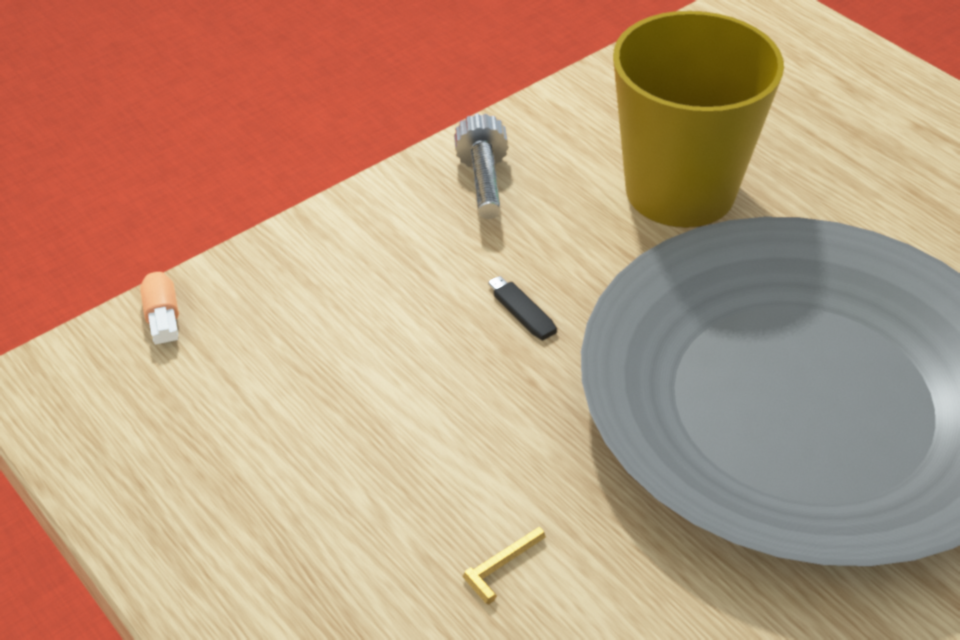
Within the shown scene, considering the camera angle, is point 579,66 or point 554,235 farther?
point 579,66

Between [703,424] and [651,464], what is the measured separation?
4.5 cm

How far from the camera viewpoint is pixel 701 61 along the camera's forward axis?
69.5cm

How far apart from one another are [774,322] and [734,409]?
0.197ft

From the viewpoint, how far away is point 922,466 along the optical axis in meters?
0.582

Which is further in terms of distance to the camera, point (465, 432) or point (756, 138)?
point (756, 138)

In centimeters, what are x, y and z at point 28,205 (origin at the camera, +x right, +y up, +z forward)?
(-62.1, 15.7, 184.8)

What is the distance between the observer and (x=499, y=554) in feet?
1.807

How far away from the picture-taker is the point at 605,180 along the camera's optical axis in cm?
72.1

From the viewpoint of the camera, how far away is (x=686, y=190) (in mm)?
671

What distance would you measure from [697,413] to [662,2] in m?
1.689

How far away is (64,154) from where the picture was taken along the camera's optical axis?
192.4cm

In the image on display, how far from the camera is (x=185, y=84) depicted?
6.686 ft

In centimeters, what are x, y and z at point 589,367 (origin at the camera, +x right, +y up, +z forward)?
(4.9, -2.1, 59.8)

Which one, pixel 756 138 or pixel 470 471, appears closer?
pixel 470 471

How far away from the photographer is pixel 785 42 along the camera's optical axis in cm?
80.8

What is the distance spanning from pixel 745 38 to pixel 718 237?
0.104 metres
